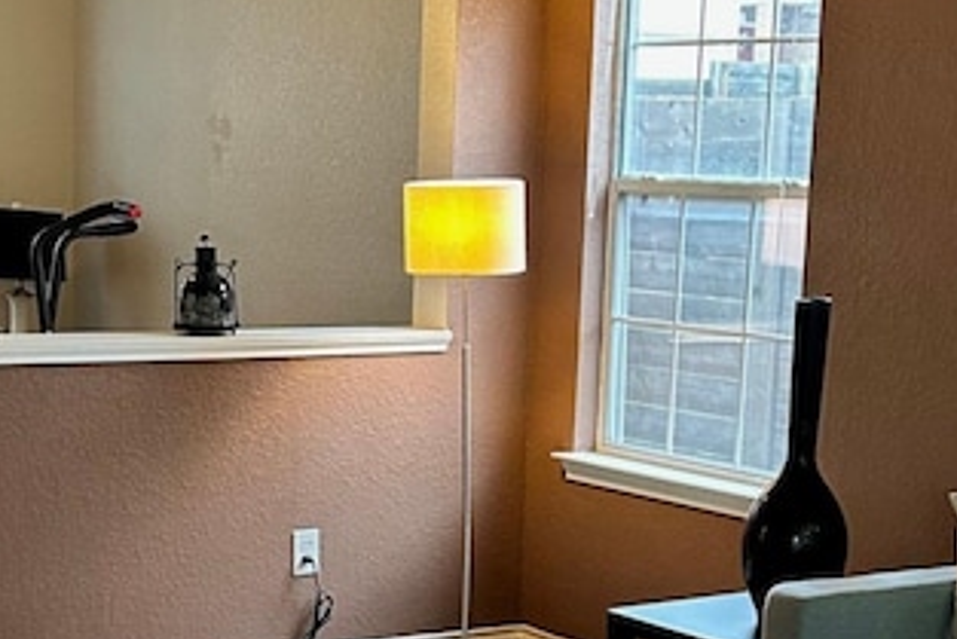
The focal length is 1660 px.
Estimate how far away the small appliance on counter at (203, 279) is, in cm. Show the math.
Edge pixels: (206, 235), (206, 335)
True size ~ 26.4 cm
Apparent size = 335 - 235 = 100 px
Depth = focal length * true size / apparent size = 1660 * 26.4 / 100 = 438.2 cm
